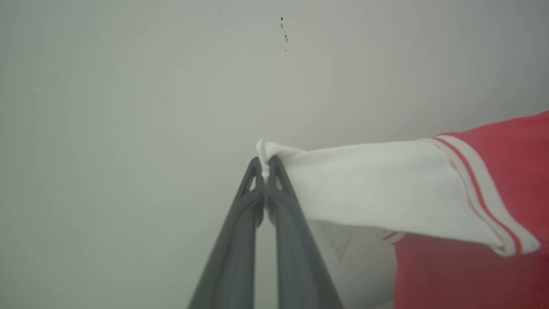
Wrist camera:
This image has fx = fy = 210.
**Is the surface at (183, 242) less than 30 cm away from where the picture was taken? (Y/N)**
N.

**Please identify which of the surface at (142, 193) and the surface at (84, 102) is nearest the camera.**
surface at (84, 102)

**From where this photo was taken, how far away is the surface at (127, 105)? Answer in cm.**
32.2

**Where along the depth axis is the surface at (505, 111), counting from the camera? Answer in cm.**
40.0

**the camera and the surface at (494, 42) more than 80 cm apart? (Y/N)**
N.

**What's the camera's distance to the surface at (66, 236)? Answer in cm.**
37.3

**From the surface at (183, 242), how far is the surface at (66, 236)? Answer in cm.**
21.6

